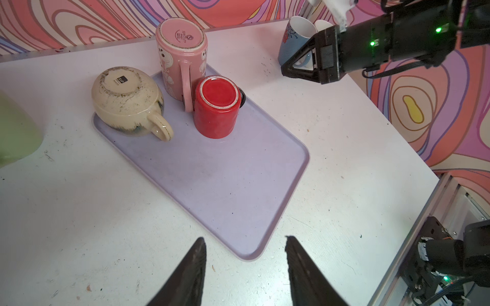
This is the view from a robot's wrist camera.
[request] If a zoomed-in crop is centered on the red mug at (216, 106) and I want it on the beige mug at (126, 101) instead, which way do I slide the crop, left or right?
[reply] left
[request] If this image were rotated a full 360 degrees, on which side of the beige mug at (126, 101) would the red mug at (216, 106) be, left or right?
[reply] right
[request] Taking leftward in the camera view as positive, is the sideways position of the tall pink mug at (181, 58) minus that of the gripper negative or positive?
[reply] positive
